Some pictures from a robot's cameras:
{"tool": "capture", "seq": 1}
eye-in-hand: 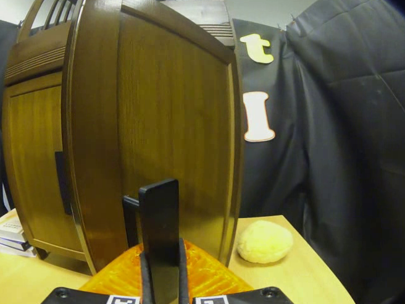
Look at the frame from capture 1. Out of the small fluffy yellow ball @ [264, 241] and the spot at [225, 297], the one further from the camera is the small fluffy yellow ball @ [264, 241].
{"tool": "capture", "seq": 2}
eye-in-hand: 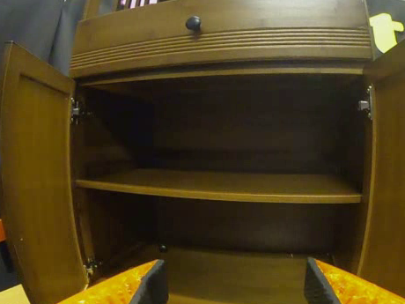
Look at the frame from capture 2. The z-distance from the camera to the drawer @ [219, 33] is 17.0 inches.
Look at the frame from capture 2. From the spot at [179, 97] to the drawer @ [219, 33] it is 14.6 inches.
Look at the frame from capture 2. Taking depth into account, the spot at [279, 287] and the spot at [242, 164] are 14.6 inches apart.
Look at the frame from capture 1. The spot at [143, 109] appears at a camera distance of 6.4 inches.
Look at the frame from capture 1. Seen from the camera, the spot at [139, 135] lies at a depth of 6.4 inches.
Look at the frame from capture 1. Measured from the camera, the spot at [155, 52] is 6.7 inches away.
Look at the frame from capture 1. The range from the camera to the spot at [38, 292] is 10.3 inches.
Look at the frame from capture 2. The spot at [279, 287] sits 23.2 inches from the camera.
